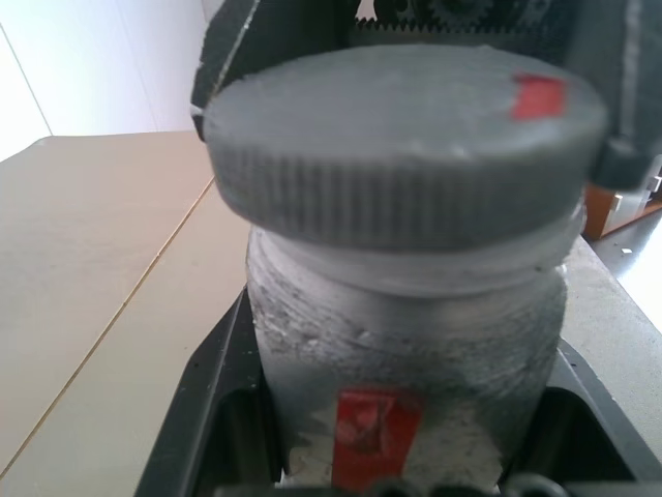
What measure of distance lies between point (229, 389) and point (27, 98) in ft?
3.121

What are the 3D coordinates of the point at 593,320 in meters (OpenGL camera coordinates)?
(0.185, -0.050, -0.288)

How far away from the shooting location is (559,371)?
0.207ft

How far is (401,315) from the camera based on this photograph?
0.184ft

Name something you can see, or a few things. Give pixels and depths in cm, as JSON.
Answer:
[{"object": "jar", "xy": [403, 343], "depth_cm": 5.5}]

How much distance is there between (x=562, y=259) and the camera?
61 mm

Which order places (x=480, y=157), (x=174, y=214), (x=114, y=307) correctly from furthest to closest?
1. (x=174, y=214)
2. (x=114, y=307)
3. (x=480, y=157)

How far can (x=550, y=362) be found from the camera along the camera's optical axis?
0.060m

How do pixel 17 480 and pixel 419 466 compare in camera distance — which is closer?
pixel 419 466

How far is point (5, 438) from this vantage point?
0.808 ft

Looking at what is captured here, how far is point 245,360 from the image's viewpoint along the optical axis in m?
0.063

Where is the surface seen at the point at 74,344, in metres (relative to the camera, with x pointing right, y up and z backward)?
(-0.199, -0.073, -0.309)

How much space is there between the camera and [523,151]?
50mm

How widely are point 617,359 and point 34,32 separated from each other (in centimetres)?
104.4

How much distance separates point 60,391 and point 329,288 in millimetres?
299

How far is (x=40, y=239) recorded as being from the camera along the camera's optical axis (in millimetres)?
450

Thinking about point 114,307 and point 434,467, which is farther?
point 114,307

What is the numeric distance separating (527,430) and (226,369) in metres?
0.047
